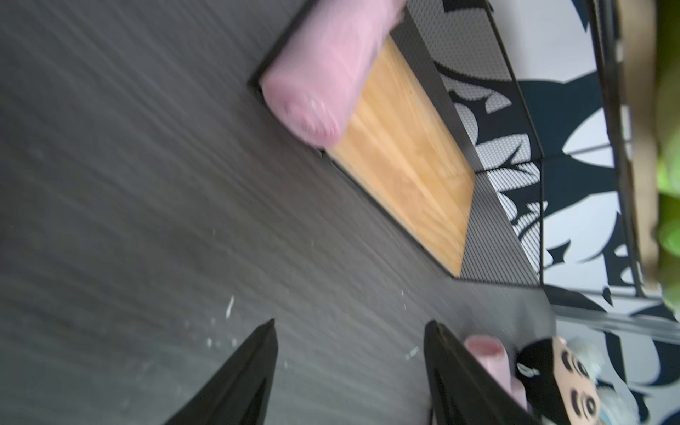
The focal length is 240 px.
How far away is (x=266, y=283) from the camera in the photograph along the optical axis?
0.480 ft

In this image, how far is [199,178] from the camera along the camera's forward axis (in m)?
0.13

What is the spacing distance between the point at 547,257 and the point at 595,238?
0.369 ft

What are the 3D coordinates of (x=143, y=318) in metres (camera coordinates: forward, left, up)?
(0.107, 0.092, -0.048)

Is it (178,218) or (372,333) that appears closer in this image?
(178,218)

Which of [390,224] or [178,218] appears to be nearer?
[178,218]

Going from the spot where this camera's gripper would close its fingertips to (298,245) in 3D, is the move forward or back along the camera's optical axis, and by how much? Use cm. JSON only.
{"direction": "forward", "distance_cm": 6.8}

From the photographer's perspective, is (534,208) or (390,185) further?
(534,208)

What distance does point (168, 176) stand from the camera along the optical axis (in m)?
0.12

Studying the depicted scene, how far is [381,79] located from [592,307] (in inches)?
36.27

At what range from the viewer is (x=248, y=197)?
0.474 ft

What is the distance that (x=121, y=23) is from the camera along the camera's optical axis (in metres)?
0.11

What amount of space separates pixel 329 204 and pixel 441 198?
153 millimetres

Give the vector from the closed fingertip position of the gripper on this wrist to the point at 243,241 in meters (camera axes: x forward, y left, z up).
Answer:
(0.044, 0.061, 0.030)

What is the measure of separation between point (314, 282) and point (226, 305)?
0.06 m

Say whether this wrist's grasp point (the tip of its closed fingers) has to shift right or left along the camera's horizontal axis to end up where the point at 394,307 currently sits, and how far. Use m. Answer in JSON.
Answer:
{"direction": "right", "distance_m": 0.045}

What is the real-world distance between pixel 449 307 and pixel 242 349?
0.905ft

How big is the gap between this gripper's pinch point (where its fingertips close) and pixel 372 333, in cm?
11.8

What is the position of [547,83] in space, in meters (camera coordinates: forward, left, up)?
(0.338, -0.287, 0.162)

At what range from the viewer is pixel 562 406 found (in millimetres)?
360

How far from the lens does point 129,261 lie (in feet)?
0.35

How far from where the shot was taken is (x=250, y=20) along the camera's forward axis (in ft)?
0.52

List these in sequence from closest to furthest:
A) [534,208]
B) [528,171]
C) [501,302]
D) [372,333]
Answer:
[372,333], [501,302], [528,171], [534,208]

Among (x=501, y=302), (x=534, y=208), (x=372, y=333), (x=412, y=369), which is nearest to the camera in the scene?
(x=372, y=333)

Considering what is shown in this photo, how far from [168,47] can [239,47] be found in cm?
4.0

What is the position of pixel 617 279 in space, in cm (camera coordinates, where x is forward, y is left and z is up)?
(57.3, -65.7, -17.2)

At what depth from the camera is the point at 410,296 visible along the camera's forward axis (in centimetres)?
24.2
